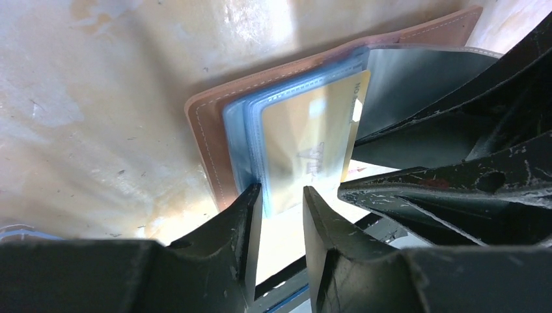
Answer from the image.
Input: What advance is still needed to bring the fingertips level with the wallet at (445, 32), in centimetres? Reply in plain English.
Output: Along where the gripper points, the separation between its tips and the wallet at (445, 32) is 6.9 cm.
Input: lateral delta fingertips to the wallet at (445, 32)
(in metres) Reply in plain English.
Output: To be in line with the wallet at (445, 32), the fingertips should slide 0.090 m right.
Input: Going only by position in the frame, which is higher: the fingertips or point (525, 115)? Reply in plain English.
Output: Point (525, 115) is higher in the frame.
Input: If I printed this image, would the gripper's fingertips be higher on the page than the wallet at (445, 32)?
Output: No.
